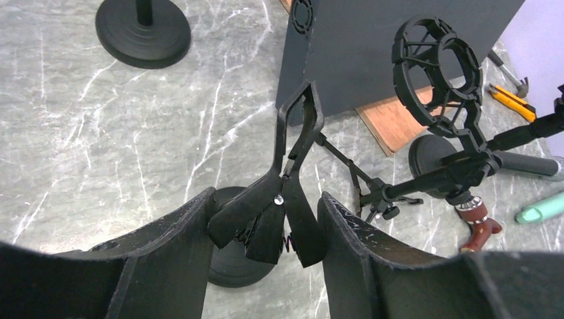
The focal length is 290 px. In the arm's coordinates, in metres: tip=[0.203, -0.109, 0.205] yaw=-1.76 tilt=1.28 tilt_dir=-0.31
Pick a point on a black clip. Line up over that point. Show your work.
Black clip: pixel (273, 199)
Where the gripper would land: (269, 194)
Error right in the picture ≈ -0.005 m
Error up in the picture ≈ -0.007 m
Picture right, in the arm's axes = (cos(yaw), sin(yaw)) = (cos(-1.76), sin(-1.76)) = (-0.188, -0.982)
Picture up, in the arm's axes = (-sin(yaw), cos(yaw)) = (0.982, -0.188)
Move = error right × picture right + error up × picture up = -0.005 × (-0.188, -0.982) + (-0.007) × (0.982, -0.188) = (-0.006, 0.006) m
Target = tip + move = (0.203, -0.109) + (-0.006, 0.006) = (0.197, -0.103) m
Distance to move = √((-0.006)² + 0.006²) = 0.008 m
Already lined up (within 0.02 m)? 0.008 < 0.02, so yes
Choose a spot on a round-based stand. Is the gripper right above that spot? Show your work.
Round-based stand: pixel (141, 26)
Where the gripper would land: (269, 194)
Error right in the picture ≈ -0.108 m
Error up in the picture ≈ 0.241 m
Picture right, in the arm's axes = (cos(yaw), sin(yaw)) = (cos(-1.76), sin(-1.76)) = (-0.188, -0.982)
Picture up, in the arm's axes = (-sin(yaw), cos(yaw)) = (0.982, -0.188)
Move = error right × picture right + error up × picture up = -0.108 × (-0.188, -0.982) + 0.241 × (0.982, -0.188) = (0.257, 0.061) m
Target = tip + move = (0.203, -0.109) + (0.257, 0.061) = (0.460, -0.048) m
Distance to move = √(0.257² + 0.061²) = 0.264 m
Lined up (within 0.02 m)? 0.264 ≥ 0.02, so no
